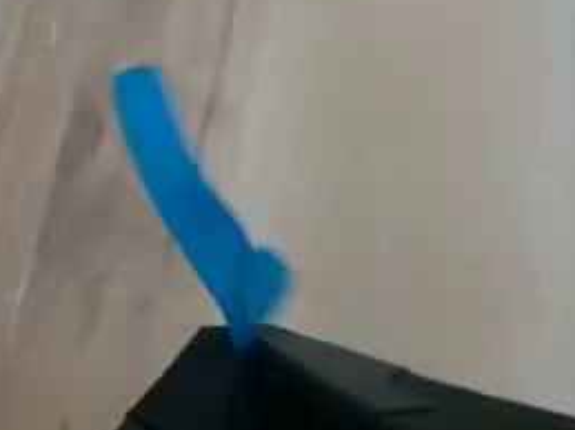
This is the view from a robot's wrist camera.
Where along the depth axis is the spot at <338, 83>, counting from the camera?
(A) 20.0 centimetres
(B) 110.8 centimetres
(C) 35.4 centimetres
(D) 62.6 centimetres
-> A
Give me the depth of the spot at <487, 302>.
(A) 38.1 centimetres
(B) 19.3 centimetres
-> B
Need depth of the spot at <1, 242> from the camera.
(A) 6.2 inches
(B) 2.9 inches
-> A
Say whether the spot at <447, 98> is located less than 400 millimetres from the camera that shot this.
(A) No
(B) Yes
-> B
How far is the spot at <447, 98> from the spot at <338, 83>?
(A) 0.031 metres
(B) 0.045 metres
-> A
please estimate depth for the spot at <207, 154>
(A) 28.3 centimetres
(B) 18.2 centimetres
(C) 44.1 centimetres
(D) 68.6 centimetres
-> B
